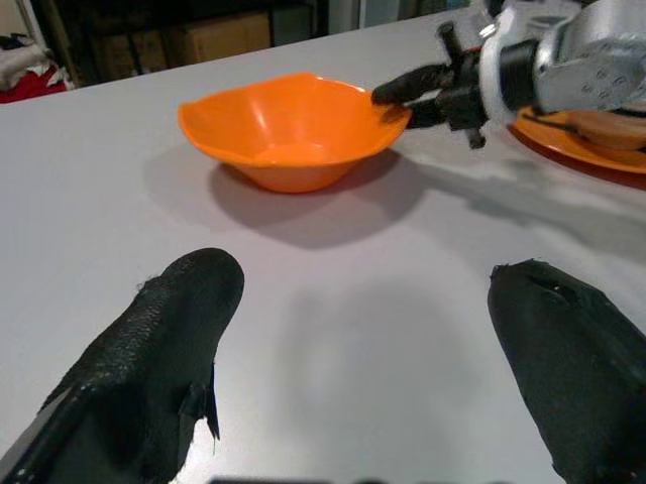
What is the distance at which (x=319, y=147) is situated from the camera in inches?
16.70

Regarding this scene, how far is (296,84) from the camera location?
0.425 meters

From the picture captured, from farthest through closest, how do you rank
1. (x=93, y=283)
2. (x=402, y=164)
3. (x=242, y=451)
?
1. (x=402, y=164)
2. (x=93, y=283)
3. (x=242, y=451)

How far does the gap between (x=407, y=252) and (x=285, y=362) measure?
0.128 m

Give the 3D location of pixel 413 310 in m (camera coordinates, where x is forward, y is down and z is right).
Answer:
(0.264, 0.044, 0.055)

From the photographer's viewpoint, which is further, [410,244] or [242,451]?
[410,244]

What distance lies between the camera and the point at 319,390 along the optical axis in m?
0.220

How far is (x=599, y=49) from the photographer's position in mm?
247

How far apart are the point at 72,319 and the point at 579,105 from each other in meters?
0.357

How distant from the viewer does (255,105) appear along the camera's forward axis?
1.372ft

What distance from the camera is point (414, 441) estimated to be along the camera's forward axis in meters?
0.200

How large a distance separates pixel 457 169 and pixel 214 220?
237 millimetres

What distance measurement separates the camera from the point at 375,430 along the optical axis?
204 millimetres

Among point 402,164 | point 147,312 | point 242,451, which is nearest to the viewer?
point 147,312

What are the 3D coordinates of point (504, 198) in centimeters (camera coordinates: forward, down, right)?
(36.9, -3.9, 15.9)

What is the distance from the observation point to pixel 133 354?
0.061m

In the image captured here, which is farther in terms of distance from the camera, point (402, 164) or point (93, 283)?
point (402, 164)

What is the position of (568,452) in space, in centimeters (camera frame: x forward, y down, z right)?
(7.1, 3.7, 4.2)

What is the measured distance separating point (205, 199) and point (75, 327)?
147 millimetres

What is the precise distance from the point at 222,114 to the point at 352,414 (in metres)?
0.302

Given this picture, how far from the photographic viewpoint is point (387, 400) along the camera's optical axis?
0.707 ft

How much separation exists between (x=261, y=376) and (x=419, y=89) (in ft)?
0.842

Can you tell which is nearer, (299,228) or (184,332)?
(184,332)
